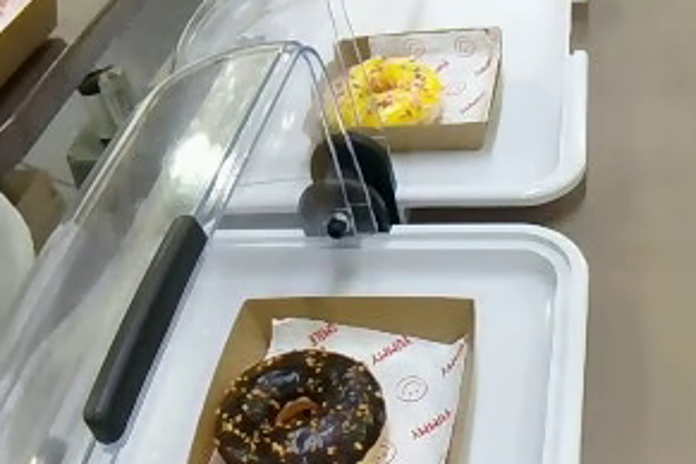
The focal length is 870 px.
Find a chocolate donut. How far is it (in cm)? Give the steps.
Pixel: (302, 414)
Opposite edges: (216, 420), (383, 420)
Apparent size = 383 - 216 = 167 px
Real size ~ 9.0 cm
Depth = focal length * real size / apparent size = 870 * 9.0 / 167 = 46.9 cm
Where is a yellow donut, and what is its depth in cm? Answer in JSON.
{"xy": [386, 92], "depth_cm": 65.2}
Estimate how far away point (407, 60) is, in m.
0.680
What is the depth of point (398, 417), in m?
0.478
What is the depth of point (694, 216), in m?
0.567
